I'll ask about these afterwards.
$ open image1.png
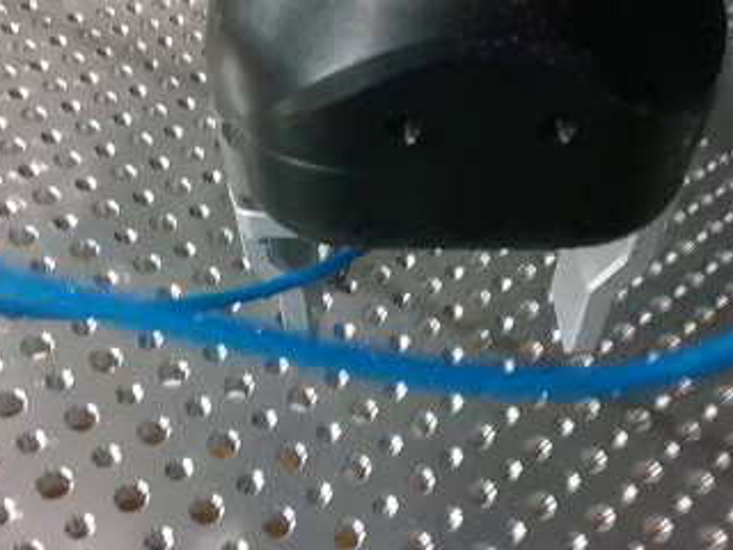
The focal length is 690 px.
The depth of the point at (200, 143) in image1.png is 286 millimeters.
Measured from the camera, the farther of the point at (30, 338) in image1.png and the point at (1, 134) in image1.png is the point at (1, 134) in image1.png.
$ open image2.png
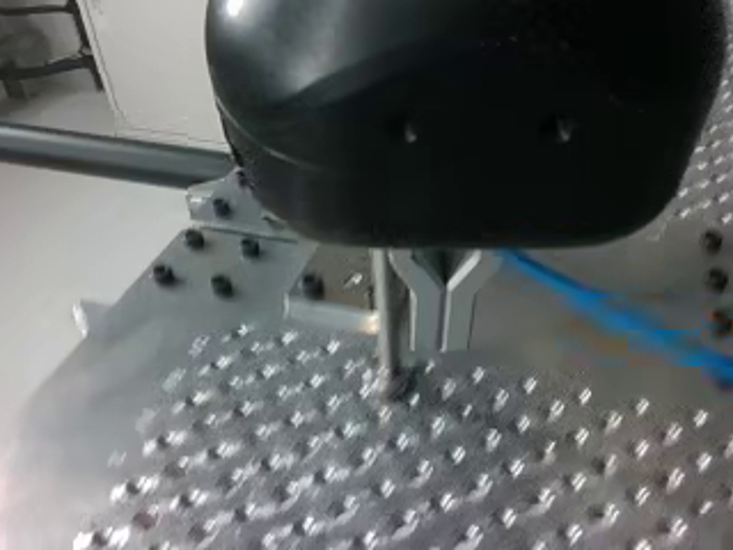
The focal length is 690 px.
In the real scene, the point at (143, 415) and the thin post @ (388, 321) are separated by 101 millimeters, point to point.
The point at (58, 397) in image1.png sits 205 millimeters from the camera.
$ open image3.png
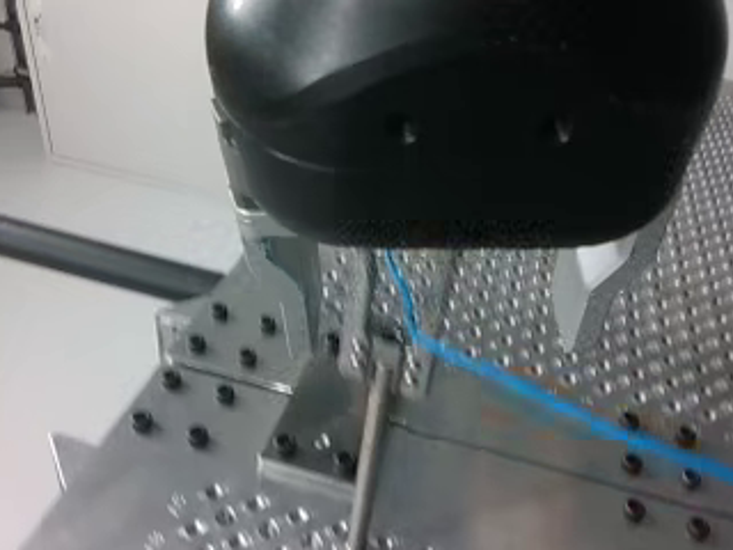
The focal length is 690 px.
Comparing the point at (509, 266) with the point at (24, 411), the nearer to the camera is the point at (509, 266).
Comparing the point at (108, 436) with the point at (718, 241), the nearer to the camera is the point at (108, 436).
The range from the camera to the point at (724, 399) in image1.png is 264 millimeters.
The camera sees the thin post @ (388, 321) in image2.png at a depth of 248 millimeters.
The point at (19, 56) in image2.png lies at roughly 2014 millimeters from the camera.
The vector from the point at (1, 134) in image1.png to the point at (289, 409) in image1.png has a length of 154 millimeters.
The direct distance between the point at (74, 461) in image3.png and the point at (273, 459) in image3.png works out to 98 millimeters.
